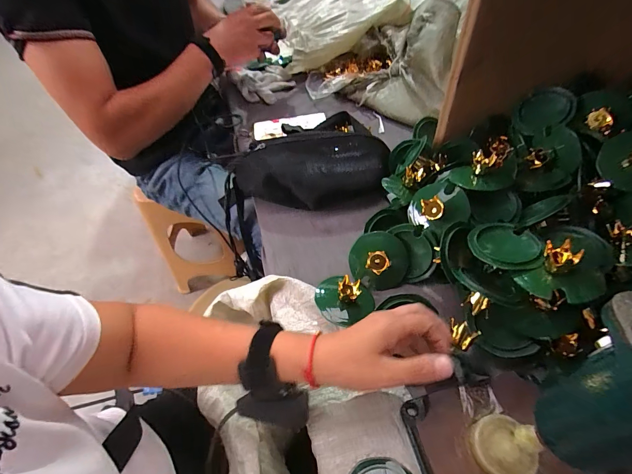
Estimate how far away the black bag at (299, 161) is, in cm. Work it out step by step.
Edges: (243, 195), (385, 143)
Real size ≈ 25.8 cm
Apparent size = sqrt((385 - 243)^2 + (195 - 143)^2) = 151 px
Focal length ≈ 320 px
Depth = focal length * real size / apparent size = 320 * 25.8 / 151 = 54.7 cm
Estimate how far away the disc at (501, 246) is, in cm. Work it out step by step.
Edges: (468, 235), (541, 257)
Real size ≈ 8.5 cm
Apparent size = sqrt((541 - 468)^2 + (257 - 235)^2) = 76 px
Depth = focal length * real size / apparent size = 320 * 8.5 / 76 = 35.8 cm
